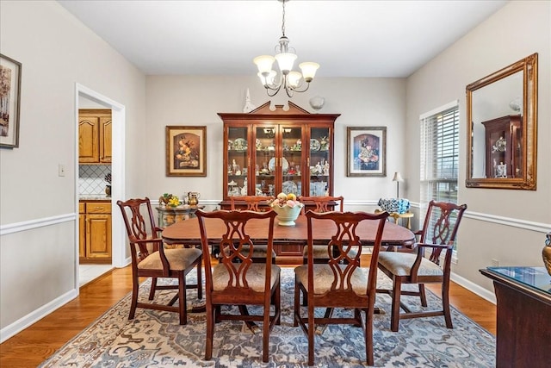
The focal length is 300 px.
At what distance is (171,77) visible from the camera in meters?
4.54

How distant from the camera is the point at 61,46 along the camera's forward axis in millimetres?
2736

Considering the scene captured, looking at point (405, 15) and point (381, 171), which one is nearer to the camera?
point (405, 15)

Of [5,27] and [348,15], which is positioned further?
[348,15]

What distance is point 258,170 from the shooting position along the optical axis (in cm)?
426

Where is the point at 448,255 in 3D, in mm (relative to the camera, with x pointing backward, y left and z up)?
(-2250, -1305, -540)

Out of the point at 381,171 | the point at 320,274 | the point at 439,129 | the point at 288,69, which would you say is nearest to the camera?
the point at 320,274

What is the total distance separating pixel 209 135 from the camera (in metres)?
4.53

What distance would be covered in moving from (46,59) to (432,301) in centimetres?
407

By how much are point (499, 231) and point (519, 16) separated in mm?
1865

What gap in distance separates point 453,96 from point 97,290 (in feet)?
14.6

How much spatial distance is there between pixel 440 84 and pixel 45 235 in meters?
4.52

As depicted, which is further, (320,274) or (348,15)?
(348,15)

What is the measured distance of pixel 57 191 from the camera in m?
2.68

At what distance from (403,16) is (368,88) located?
1.77m

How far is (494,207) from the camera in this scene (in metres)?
2.82

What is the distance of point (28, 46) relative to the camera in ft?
7.69

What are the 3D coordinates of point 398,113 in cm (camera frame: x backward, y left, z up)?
(-461, -190, 109)

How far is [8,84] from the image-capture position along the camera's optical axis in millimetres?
2154

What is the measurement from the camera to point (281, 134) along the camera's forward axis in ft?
13.9

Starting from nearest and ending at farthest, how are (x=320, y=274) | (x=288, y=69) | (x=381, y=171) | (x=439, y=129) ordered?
(x=320, y=274) < (x=288, y=69) < (x=439, y=129) < (x=381, y=171)

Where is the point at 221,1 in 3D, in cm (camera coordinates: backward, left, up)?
(-258, 47, 158)

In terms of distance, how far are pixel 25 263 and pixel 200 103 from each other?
2981 millimetres
